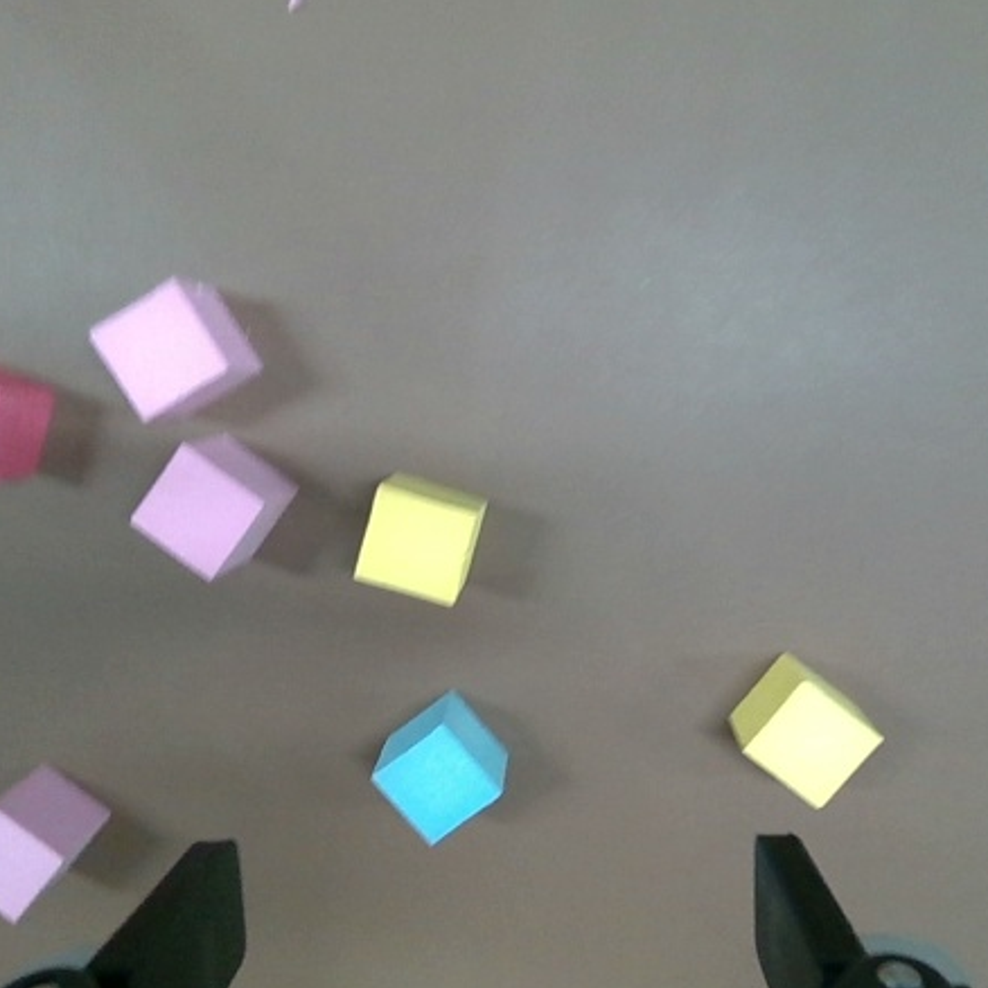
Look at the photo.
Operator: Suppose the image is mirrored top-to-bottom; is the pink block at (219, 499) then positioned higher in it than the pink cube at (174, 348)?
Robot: Yes.
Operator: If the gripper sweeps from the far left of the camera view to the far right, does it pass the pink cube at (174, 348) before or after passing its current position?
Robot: Before.
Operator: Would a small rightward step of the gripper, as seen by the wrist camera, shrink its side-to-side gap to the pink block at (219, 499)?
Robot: No.
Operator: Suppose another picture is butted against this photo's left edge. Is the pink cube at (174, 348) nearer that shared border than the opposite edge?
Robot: Yes.
